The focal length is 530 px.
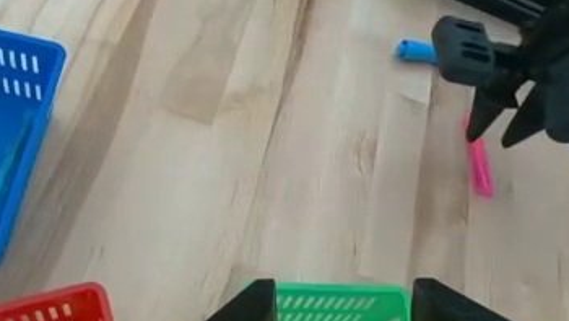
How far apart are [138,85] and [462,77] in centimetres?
24.7

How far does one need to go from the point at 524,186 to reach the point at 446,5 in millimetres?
224

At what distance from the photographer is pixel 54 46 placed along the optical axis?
0.35 metres

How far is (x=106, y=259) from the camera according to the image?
0.35 meters

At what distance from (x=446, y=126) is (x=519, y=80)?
0.363 feet

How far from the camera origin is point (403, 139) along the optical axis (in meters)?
0.48

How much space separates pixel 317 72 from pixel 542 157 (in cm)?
24.1

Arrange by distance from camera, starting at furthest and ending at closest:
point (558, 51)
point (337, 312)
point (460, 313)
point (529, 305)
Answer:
1. point (529, 305)
2. point (558, 51)
3. point (337, 312)
4. point (460, 313)

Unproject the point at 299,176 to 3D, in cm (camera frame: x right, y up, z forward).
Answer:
(1.3, -1.4, 42.6)

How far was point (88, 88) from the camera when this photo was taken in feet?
1.35

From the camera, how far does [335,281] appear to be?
1.270 ft

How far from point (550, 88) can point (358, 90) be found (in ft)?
0.56

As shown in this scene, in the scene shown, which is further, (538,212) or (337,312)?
(538,212)

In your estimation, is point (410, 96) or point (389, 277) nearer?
point (389, 277)

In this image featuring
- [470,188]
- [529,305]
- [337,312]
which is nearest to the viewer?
[337,312]

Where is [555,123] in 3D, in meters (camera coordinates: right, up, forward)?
(0.187, 0.026, 0.361)

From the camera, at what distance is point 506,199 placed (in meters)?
0.48

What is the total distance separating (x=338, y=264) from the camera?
1.295ft

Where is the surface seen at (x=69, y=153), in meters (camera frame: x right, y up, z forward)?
(-0.153, 0.004, 0.381)

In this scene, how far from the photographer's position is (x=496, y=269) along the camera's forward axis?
434 mm

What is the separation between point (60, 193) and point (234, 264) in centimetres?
12.9

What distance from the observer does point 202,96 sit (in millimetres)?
439

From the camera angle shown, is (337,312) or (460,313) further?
(337,312)
